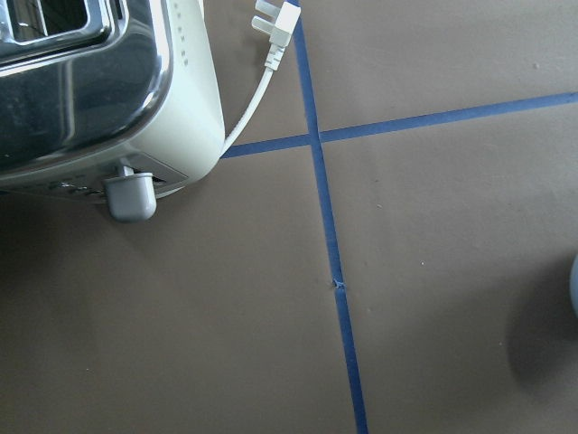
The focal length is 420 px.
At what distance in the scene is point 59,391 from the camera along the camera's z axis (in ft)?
1.260

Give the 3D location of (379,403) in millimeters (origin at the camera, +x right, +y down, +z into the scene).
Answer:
(81, 165, 376)

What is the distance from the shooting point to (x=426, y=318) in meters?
0.376

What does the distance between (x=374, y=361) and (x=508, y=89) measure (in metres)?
0.271

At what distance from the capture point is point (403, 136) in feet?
1.243

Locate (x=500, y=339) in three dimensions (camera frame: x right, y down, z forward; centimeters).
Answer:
(18.9, 10.7, 37.4)

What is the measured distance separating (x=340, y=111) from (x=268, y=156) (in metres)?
0.077

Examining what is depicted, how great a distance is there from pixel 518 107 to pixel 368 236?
0.585 ft

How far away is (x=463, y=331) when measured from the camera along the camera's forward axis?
1.231 ft

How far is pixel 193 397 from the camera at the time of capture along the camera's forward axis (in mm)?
381

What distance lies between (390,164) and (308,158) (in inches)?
2.92

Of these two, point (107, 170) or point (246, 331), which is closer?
point (107, 170)

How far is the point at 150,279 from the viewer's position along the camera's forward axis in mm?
383

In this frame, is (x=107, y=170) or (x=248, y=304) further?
(x=248, y=304)

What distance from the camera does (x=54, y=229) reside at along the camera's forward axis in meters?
0.386

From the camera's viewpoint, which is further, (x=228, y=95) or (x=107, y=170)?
(x=228, y=95)

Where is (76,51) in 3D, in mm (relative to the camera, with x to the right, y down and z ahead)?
(-99, -78, 195)

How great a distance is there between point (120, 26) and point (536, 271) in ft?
1.229

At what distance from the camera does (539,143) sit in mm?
376

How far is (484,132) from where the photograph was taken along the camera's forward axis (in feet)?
1.237

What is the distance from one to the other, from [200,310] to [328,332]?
11.7 cm
